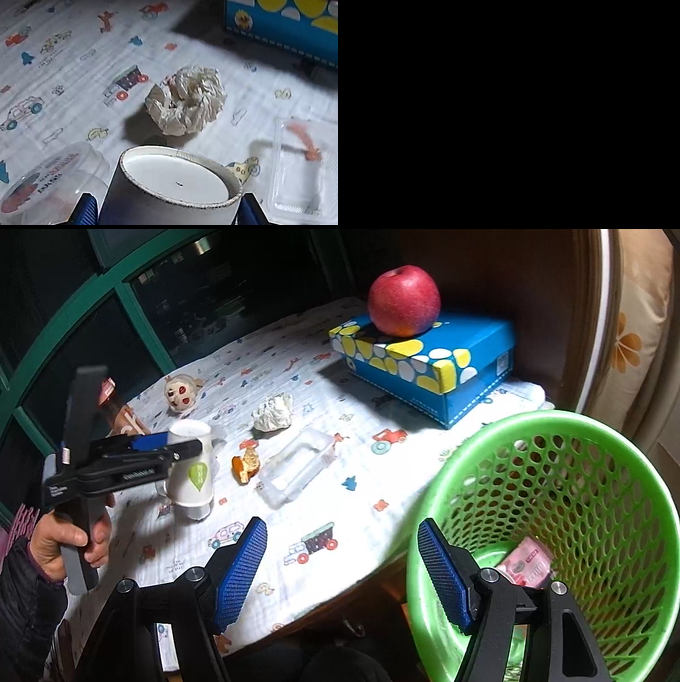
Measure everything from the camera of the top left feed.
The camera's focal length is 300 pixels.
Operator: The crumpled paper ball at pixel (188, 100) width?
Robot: 2.4 inches
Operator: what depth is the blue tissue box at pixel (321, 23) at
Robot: 10.2 inches
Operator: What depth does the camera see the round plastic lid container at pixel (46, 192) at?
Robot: 6.6 inches
